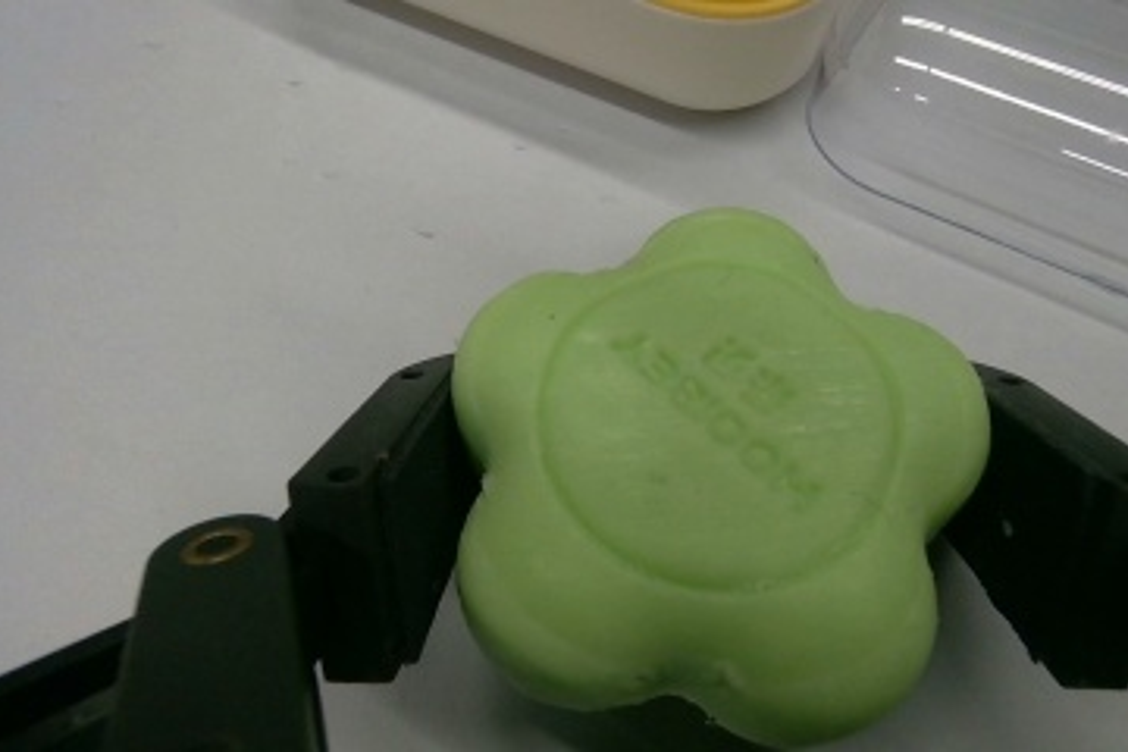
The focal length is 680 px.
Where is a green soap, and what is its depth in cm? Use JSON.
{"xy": [722, 424], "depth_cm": 6.4}
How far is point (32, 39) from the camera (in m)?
0.15
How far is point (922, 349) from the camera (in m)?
0.07
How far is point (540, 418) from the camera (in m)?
0.07
